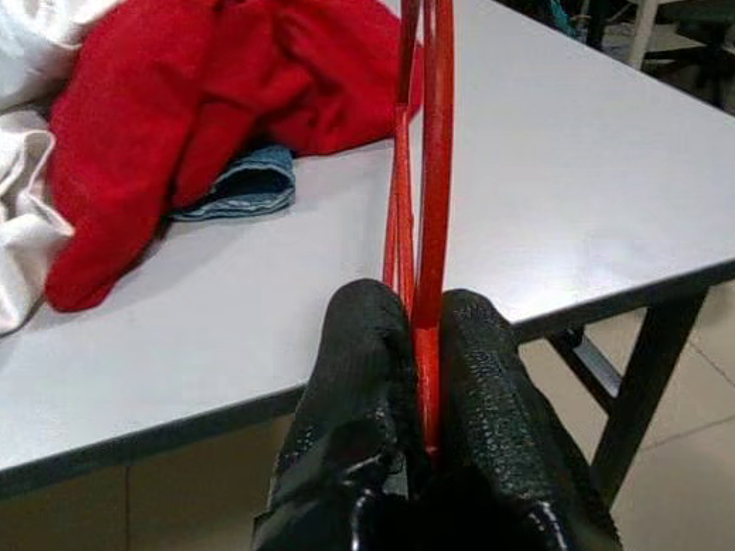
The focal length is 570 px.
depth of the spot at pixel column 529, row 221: 31.7 cm.
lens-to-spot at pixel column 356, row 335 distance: 7.0 cm.
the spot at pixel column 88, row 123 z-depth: 29.3 cm.
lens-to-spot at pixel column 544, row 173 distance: 35.4 cm.
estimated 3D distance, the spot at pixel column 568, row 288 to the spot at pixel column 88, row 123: 25.9 cm.
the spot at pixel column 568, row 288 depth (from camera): 27.5 cm.
